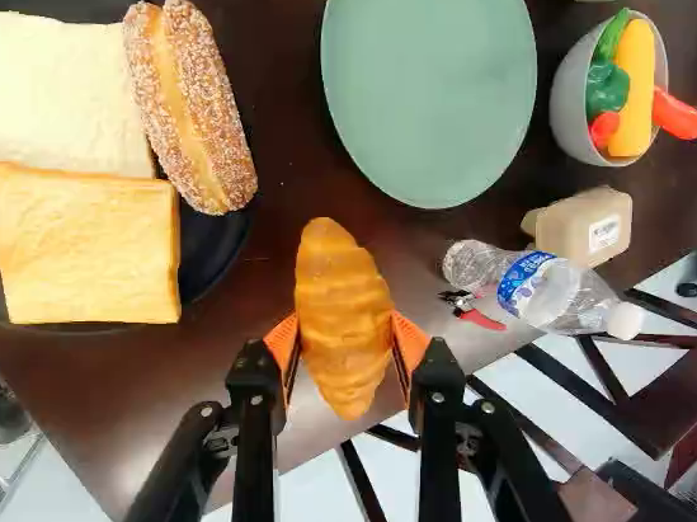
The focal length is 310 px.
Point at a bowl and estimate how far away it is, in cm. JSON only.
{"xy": [566, 103], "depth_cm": 33.2}
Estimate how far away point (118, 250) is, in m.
0.216
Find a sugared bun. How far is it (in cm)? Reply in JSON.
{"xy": [191, 106], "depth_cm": 18.5}
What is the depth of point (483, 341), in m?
0.431
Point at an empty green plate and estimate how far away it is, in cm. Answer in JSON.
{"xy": [429, 84], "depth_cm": 30.6}
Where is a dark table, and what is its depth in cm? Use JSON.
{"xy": [290, 173], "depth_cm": 28.2}
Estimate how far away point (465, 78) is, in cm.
31.8
